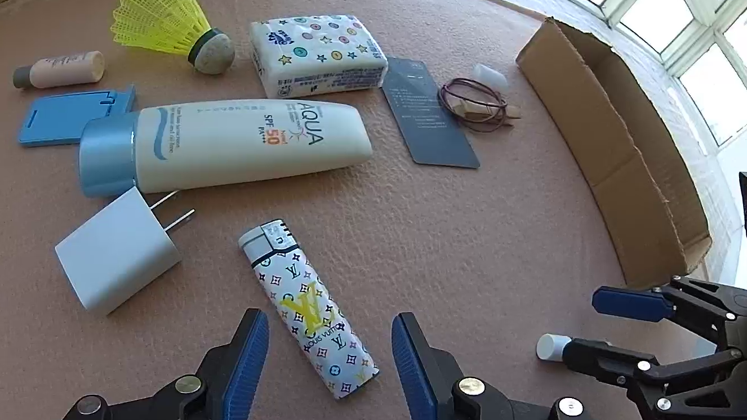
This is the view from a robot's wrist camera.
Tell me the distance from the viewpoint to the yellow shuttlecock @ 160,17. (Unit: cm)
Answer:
It's 15.6 centimetres away.
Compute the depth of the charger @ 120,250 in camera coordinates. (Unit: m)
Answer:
About 0.118 metres from the camera.
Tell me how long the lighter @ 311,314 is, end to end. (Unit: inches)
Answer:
That's around 3.2 inches.
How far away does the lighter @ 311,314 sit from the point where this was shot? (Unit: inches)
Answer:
Roughly 5.5 inches.
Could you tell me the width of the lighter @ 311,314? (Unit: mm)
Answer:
Probably around 22 millimetres.
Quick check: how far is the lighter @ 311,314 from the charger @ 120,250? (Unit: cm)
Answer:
8.2 centimetres
